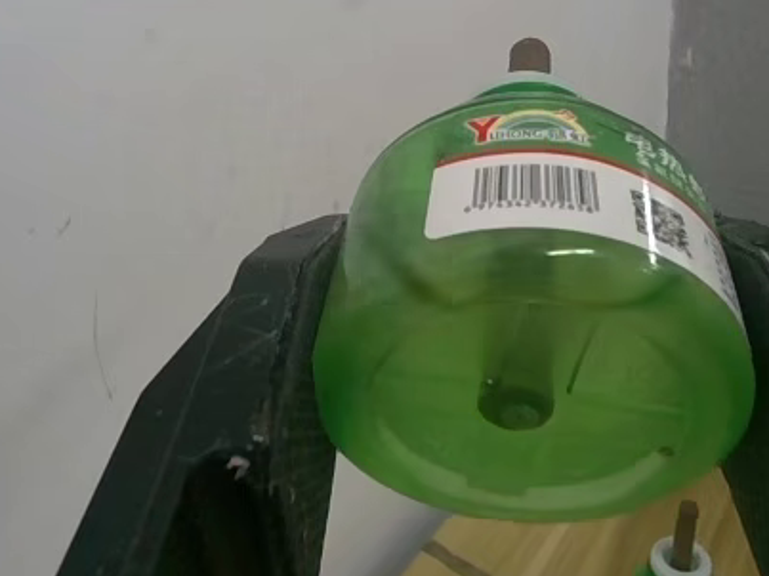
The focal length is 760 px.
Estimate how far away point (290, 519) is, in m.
0.07
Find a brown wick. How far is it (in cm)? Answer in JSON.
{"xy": [678, 559], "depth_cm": 27.9}
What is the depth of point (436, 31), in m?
0.34
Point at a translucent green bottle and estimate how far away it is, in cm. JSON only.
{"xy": [535, 349], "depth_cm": 6.8}
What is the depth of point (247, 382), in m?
0.07
